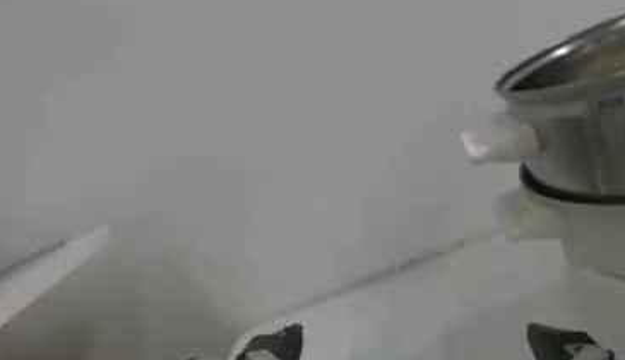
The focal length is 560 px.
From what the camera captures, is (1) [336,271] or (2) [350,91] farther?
(1) [336,271]

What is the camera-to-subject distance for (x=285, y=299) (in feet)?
2.522

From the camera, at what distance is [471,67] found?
2.203 feet

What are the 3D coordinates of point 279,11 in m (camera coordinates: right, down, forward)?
(-0.036, -0.199, 0.686)

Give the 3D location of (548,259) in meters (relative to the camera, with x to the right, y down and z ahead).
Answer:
(0.256, 0.086, 0.578)

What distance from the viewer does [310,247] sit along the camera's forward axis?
74.8 cm

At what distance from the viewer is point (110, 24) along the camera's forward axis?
71.7 cm

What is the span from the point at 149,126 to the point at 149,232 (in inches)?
5.50

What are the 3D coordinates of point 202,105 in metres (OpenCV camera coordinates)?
(-0.132, -0.091, 0.724)

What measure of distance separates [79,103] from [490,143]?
1.833 feet

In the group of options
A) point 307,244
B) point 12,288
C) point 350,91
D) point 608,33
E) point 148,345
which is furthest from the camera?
point 148,345

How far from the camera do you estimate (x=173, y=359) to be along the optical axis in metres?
0.807

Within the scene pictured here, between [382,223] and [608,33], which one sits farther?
[382,223]

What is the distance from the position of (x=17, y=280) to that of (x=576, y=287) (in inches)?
19.88

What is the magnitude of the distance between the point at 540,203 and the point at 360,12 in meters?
0.385

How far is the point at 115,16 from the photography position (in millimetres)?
714

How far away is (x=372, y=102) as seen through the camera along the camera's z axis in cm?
69.6

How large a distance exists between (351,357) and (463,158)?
286 mm

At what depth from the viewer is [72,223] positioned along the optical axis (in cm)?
77.9

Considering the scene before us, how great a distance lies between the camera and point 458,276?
636 millimetres

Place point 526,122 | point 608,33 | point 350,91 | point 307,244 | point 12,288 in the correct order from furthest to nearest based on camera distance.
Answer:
point 307,244 → point 350,91 → point 12,288 → point 608,33 → point 526,122

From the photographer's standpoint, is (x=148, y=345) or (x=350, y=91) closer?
(x=350, y=91)

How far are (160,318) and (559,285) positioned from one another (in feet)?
1.744
